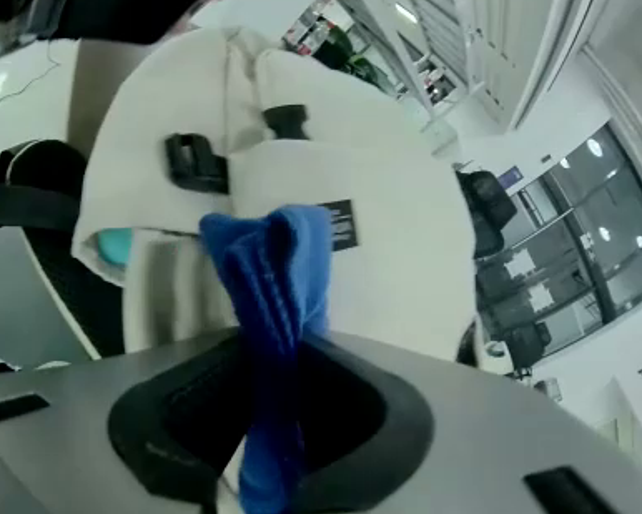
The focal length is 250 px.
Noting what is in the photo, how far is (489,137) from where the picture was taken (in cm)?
431.1

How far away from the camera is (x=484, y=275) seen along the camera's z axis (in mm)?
5090

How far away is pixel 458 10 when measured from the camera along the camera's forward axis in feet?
2.882

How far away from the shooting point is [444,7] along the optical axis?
96.7cm

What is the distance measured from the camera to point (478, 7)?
194.0cm

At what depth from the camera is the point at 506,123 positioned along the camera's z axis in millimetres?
3750

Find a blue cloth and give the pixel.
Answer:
(275,257)

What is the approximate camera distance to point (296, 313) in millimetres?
93

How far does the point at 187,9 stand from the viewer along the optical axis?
0.175 feet
